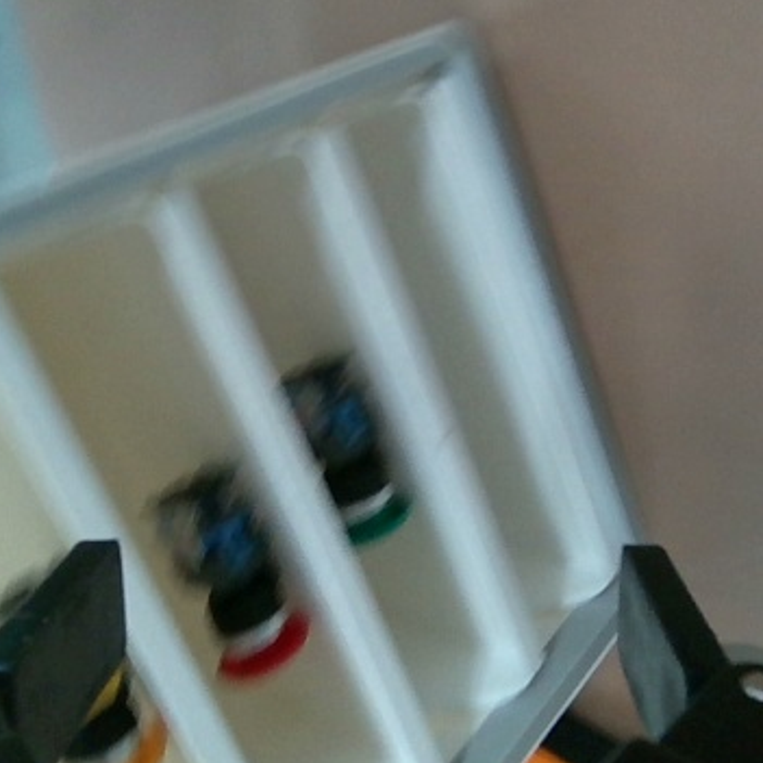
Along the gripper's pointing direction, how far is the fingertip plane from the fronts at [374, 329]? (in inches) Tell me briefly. The approach-axis offset between the TCP and the fronts at [374, 329] is 7.0 inches.
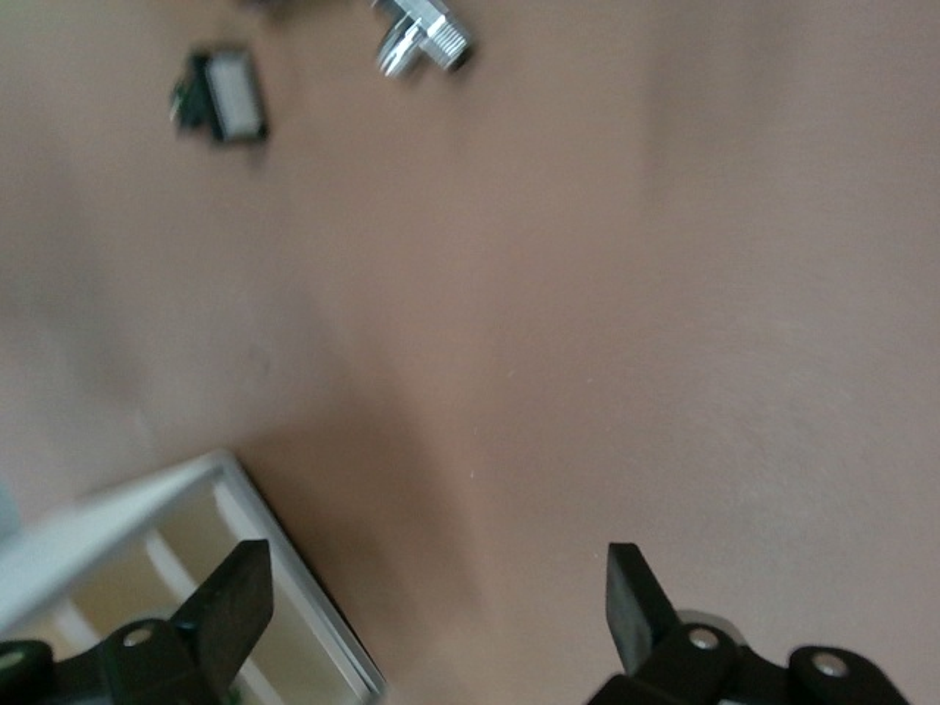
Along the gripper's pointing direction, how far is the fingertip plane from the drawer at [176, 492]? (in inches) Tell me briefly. The approach-axis offset between the TCP and the drawer at [176, 492] is 10.5 inches.
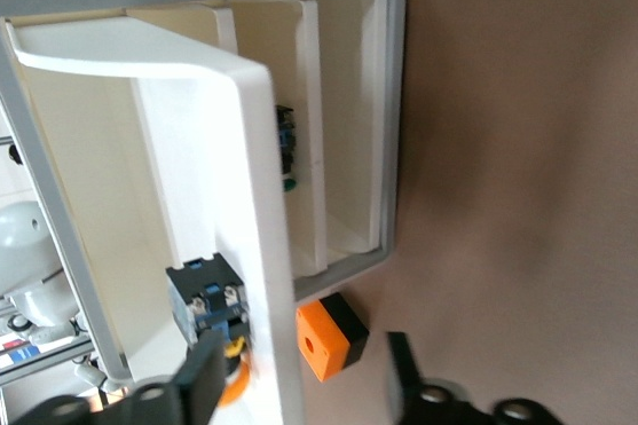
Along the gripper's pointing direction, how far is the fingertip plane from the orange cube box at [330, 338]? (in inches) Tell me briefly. The approach-axis offset between the TCP and the orange cube box at [330, 338] is 15.2 inches.
